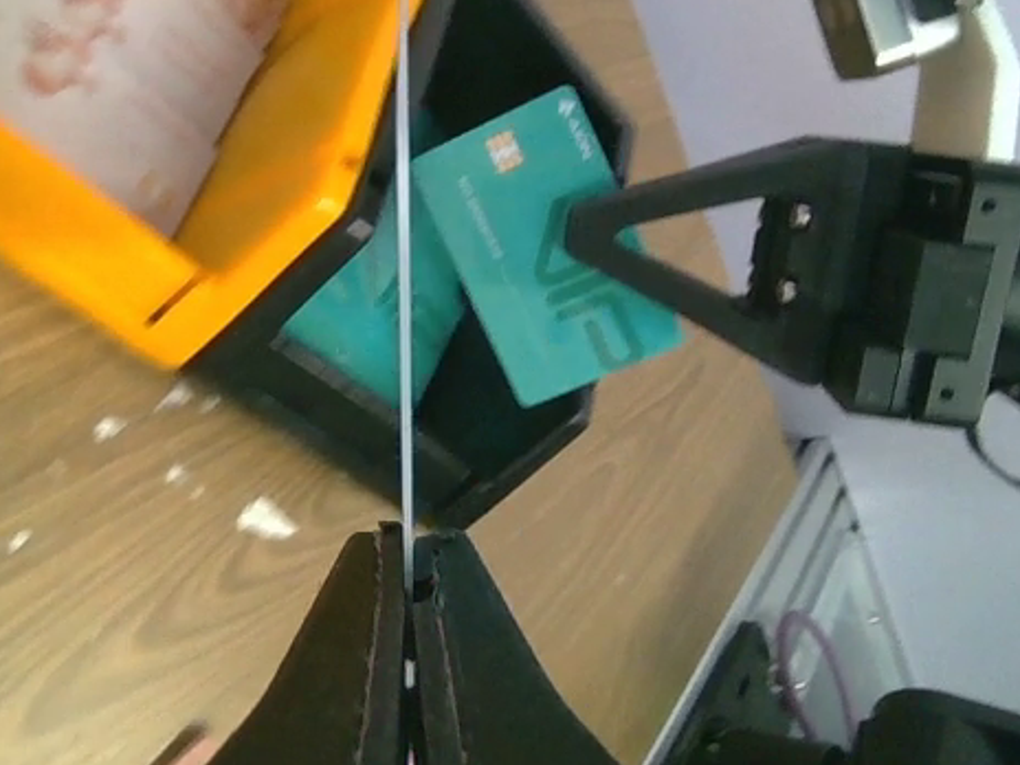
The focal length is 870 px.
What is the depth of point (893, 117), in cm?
55.0
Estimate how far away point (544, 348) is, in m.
0.266
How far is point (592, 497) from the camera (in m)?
0.421
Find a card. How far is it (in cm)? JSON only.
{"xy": [500, 185], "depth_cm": 25.9}
